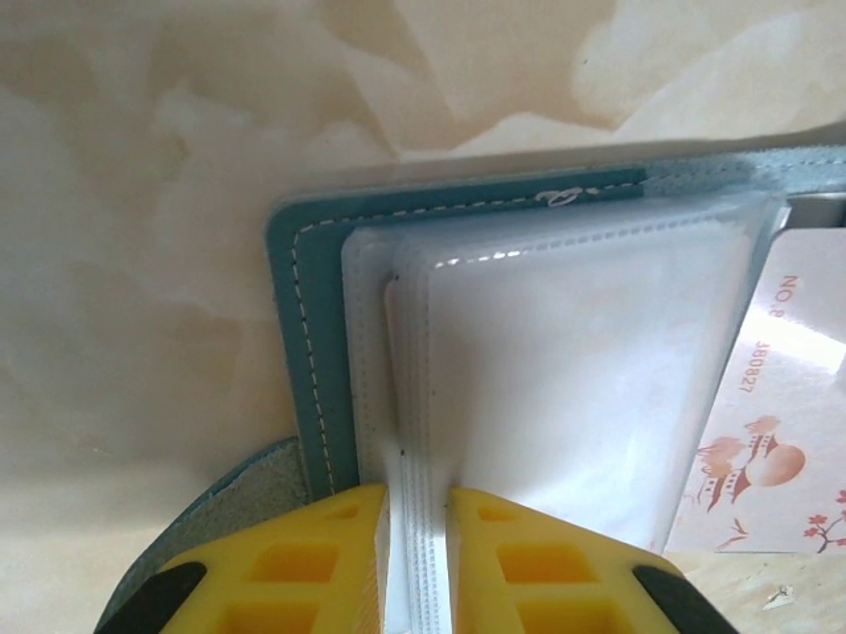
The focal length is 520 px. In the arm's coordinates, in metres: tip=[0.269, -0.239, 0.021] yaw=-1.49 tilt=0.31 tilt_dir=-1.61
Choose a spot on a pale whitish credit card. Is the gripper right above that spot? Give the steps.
Pale whitish credit card: at (764, 489)
Going straight down, the gripper lands at: (418, 511)
Error right in the image ≈ 0.083 m
Error up in the image ≈ -0.016 m (measured in the arm's xy plane; from this camera angle, the point appears above the landing spot)
Image right, in the arm's axes = (cos(yaw), sin(yaw)) = (cos(-1.49), sin(-1.49)) = (0.081, -0.997)
Image up, in the arm's axes = (-sin(yaw), cos(yaw)) = (0.997, 0.081)
Move = error right * image right + error up * image up = 0.083 * (0.081, -0.997) + (-0.016) * (0.997, 0.081) = (-0.009, -0.084) m
New position = tip + move = (0.269, -0.239) + (-0.009, -0.084) = (0.260, -0.323) m
Length of the move = sqrt((-0.009)^2 + (-0.084)^2) = 0.084 m
Lined up (within 0.02 m)? 0.084 >= 0.02, so no
